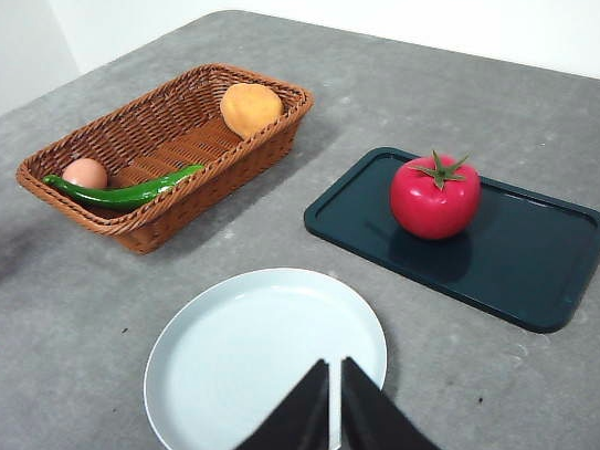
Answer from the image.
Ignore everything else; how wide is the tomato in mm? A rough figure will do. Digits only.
78
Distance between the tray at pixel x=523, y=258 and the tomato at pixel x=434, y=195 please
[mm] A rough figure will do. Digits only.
102
